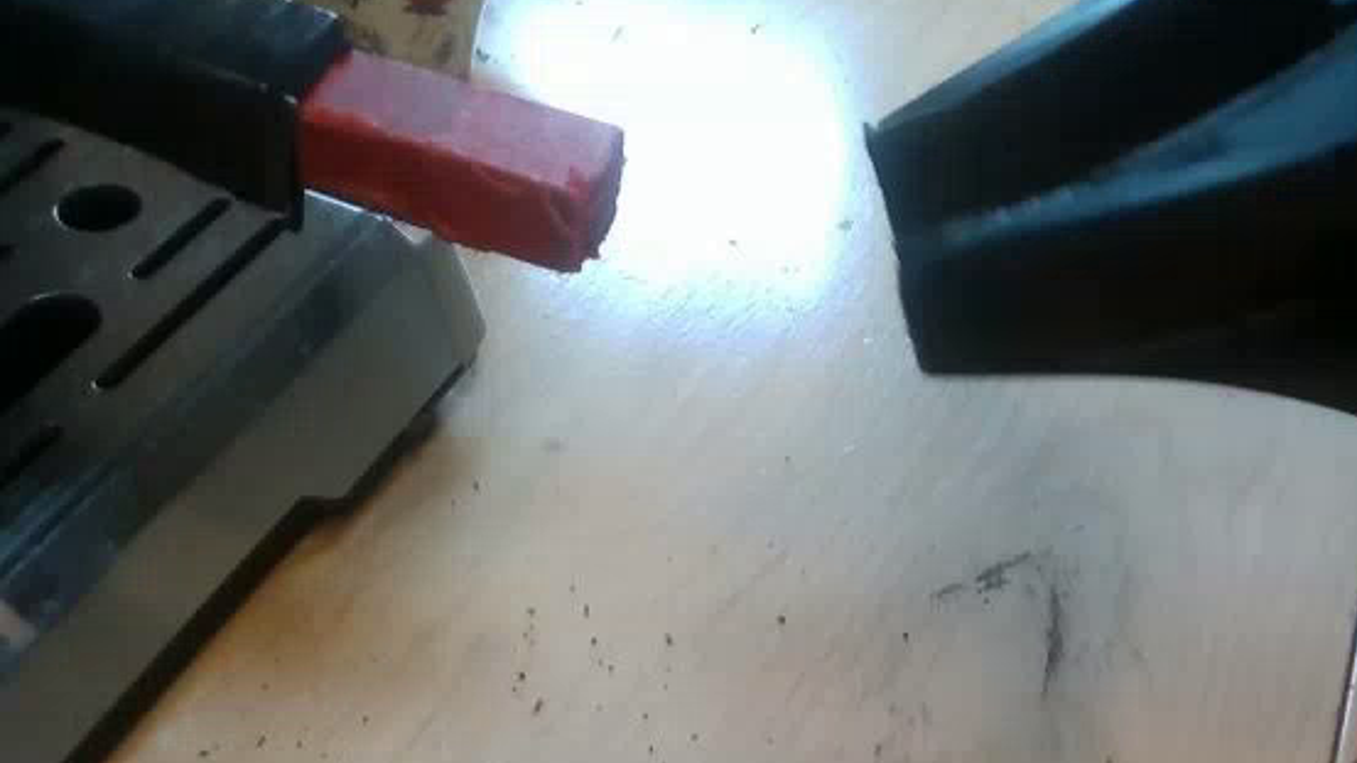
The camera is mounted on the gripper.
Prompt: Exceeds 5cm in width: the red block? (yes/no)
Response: No

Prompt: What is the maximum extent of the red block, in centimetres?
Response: Somewhere around 4.7cm.

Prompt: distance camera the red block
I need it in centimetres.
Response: Depth: 21.9cm.

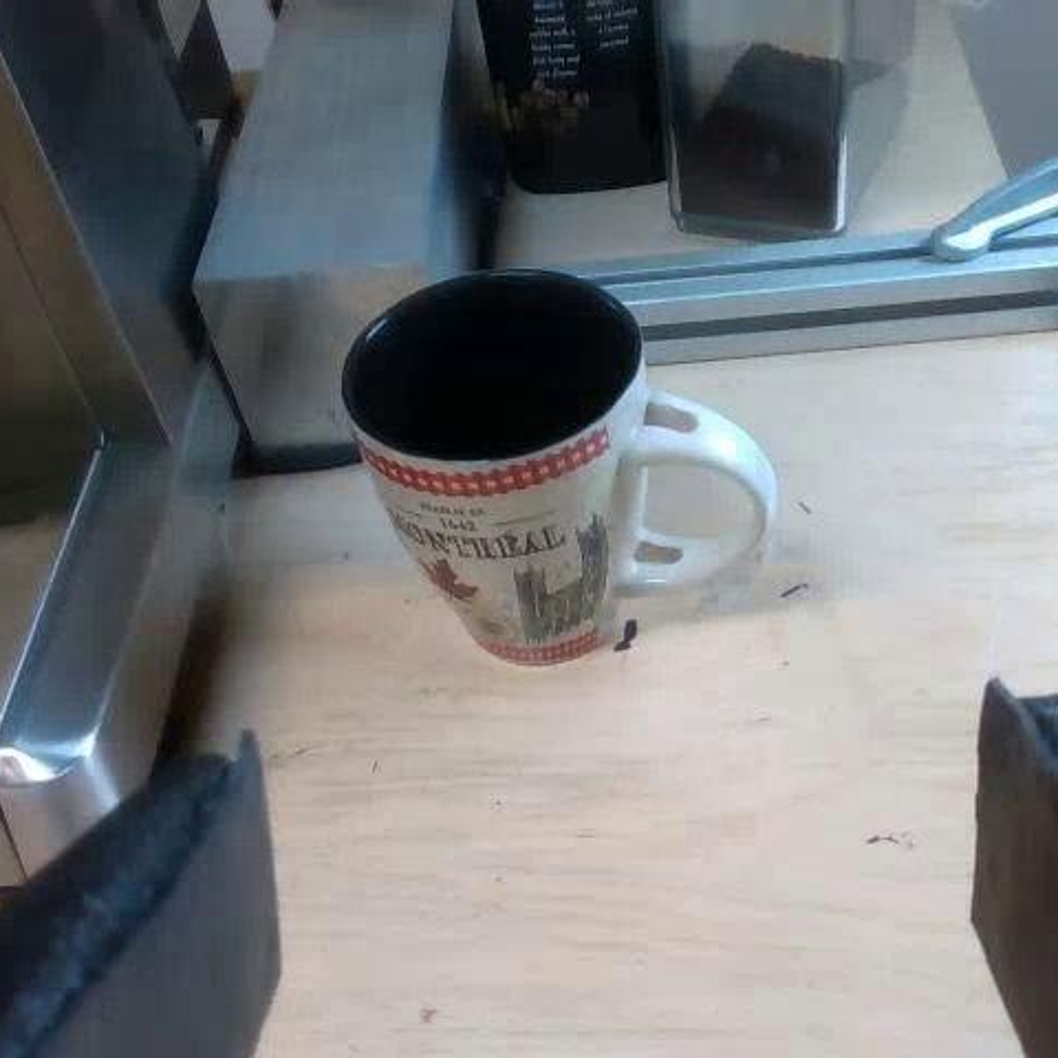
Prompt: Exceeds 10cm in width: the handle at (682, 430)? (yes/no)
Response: No

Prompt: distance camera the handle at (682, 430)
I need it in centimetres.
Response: Depth: 36.5cm.

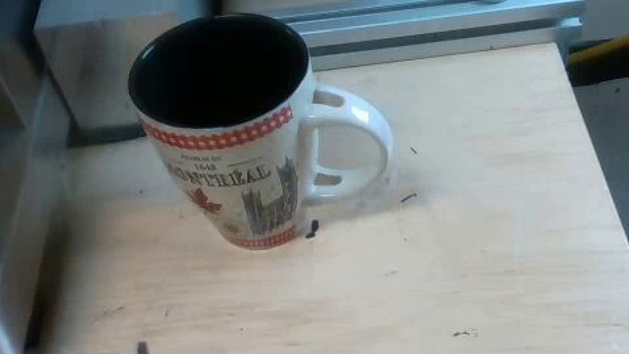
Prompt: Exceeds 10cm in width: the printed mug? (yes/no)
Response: No

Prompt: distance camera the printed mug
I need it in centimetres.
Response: Depth: 41.6cm.

